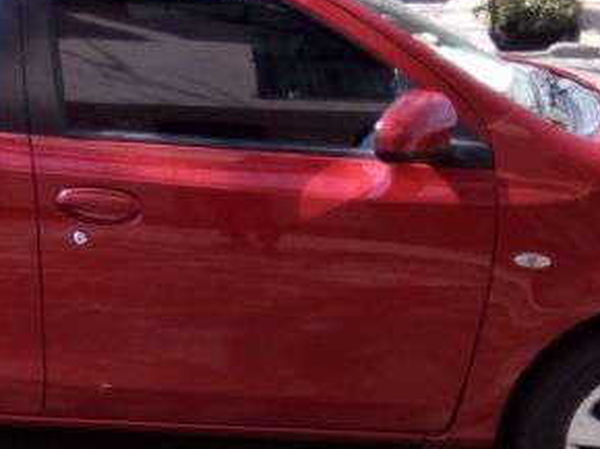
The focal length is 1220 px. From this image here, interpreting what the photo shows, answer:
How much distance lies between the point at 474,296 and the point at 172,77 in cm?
106

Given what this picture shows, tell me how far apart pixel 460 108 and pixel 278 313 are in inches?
30.4

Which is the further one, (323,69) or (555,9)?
(555,9)

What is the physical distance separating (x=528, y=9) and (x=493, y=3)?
0.53 meters

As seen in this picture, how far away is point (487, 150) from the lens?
3463 mm

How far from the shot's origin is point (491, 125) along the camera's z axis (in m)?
3.48

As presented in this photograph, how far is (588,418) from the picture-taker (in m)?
3.56

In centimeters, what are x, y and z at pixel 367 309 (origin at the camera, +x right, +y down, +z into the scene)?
(19, 24, 349)

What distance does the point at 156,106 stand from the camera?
3490 mm

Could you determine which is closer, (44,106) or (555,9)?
(44,106)

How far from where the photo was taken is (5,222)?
3409mm

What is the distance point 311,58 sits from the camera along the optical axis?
139 inches

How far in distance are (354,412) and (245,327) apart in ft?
1.40

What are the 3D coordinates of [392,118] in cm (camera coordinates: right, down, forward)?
(25, -29, 337)

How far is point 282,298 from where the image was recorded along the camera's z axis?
3.47 meters

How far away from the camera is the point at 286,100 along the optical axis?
3515 mm

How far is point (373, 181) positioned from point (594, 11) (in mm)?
12678

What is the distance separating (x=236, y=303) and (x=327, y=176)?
17.4 inches

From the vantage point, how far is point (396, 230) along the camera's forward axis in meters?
3.42

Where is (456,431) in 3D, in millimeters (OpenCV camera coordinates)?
(458, 610, 3640)

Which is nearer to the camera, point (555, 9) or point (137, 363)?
point (137, 363)
